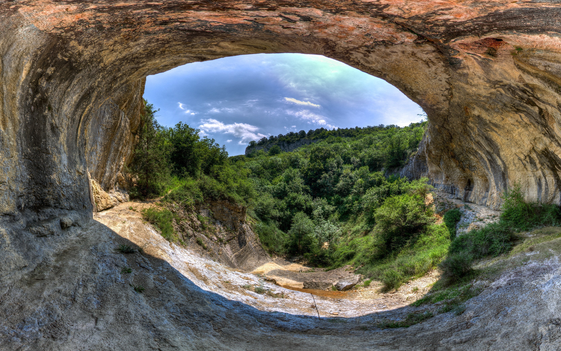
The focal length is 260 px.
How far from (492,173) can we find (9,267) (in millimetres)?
15640

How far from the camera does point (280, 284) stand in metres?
15.8

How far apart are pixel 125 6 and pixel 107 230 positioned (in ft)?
21.1

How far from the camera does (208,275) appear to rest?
9921 millimetres

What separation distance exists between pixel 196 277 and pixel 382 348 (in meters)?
6.22

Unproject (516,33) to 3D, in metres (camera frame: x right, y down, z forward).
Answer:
(5.05, -3.03, 5.64)

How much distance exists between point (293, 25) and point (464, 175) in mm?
13369

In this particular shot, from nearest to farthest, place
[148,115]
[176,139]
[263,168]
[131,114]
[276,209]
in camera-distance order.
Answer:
[131,114] → [148,115] → [176,139] → [276,209] → [263,168]

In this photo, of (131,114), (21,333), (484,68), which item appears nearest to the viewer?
(21,333)

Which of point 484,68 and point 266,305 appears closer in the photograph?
point 484,68

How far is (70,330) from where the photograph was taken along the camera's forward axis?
466 centimetres

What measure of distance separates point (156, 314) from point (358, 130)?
73.2 m

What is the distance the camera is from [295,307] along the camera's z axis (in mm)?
9152

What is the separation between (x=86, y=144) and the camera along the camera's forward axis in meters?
9.23

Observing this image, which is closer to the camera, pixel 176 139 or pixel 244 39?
pixel 244 39

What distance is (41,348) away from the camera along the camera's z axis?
4.15 m

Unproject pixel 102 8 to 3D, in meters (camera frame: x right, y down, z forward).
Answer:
(-3.59, -3.37, 5.30)

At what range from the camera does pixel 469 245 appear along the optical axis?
1103 cm

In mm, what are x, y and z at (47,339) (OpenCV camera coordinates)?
(-3821, 2689, 4316)

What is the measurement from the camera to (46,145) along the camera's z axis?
6.28 metres

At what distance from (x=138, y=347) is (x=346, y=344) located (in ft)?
13.7

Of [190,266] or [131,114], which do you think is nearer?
[190,266]

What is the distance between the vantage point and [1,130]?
16.5 ft
